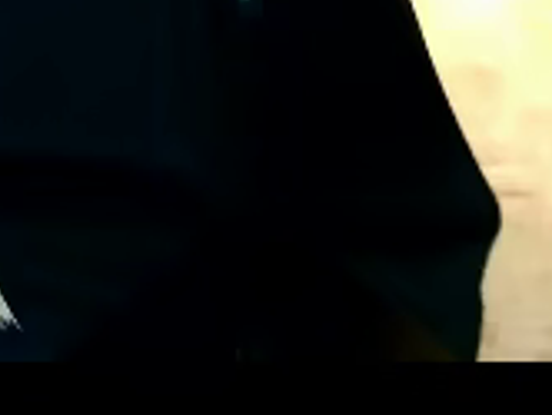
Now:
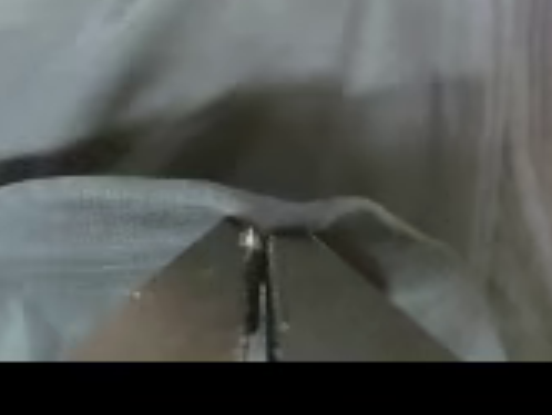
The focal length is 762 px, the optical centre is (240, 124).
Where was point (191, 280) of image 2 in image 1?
on the gripper
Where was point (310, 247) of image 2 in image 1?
on the gripper
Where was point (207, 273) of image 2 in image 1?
on the gripper
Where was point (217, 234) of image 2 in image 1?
on the gripper
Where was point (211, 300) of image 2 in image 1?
on the gripper
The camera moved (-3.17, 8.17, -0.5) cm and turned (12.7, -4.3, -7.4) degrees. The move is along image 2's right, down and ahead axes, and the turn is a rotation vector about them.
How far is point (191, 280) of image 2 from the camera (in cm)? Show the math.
In image 1: it moves with the camera, so can't triangulate
Depth ~ 12.5 cm
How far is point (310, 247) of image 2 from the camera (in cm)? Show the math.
In image 1: it moves with the camera, so can't triangulate
Depth ~ 14.1 cm
